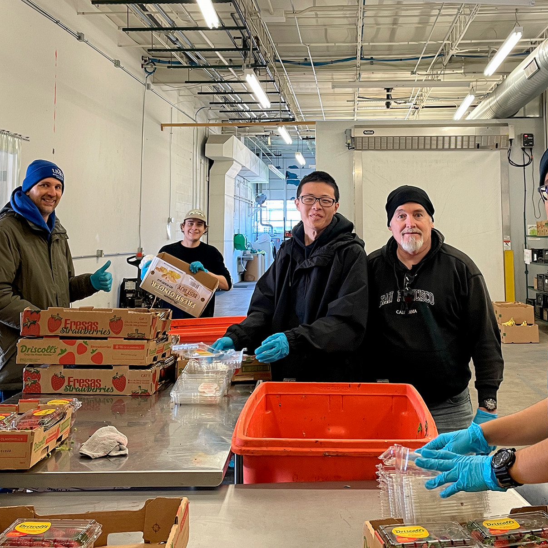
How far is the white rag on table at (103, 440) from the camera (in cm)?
146.3
